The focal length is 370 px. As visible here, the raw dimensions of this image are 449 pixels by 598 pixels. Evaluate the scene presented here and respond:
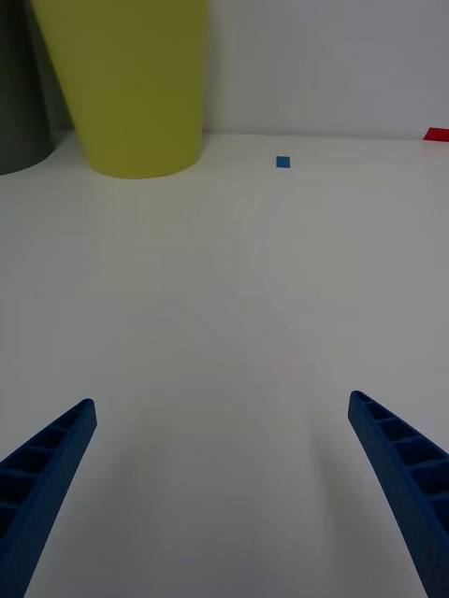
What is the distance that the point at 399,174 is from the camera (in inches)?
18.56

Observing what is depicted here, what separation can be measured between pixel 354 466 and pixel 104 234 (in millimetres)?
293

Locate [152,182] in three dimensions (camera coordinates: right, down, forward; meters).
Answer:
(-0.083, -0.145, 0.448)

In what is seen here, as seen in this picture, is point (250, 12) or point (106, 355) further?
point (250, 12)

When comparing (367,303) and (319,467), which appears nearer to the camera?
(319,467)

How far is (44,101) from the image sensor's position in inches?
18.84

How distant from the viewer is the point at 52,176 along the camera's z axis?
461 millimetres

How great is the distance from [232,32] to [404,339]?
46.0 cm

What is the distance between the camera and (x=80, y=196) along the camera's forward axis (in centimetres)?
41.9

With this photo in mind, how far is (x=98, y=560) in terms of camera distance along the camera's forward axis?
6.46 inches

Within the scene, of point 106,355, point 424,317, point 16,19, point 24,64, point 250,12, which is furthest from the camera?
point 250,12

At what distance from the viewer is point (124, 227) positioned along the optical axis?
1.221 feet

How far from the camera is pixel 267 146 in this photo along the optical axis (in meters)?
0.539

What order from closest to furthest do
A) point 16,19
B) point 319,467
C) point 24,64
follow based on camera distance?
point 319,467
point 16,19
point 24,64

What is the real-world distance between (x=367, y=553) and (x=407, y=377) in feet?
0.370

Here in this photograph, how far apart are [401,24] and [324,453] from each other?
548 mm

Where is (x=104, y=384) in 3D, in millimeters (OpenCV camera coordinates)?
(-74, 53, 233)

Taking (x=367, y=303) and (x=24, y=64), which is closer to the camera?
(x=367, y=303)

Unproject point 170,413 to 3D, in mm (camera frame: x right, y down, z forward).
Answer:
(-30, 67, 219)

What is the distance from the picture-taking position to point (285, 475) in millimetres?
193

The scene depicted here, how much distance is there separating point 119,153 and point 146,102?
6.7 cm

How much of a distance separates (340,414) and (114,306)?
0.591 feet

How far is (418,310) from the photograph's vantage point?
285mm
